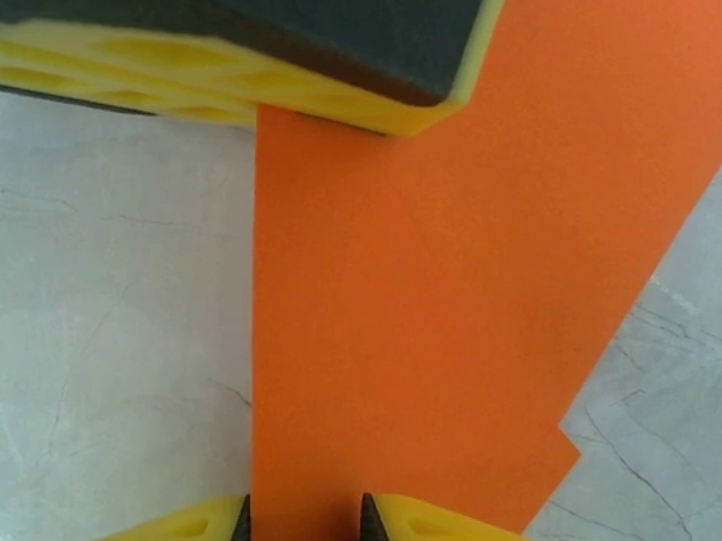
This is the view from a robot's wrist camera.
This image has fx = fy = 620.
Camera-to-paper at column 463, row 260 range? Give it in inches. 4.6 inches
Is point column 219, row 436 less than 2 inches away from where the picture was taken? no
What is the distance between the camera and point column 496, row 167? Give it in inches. 4.8 inches
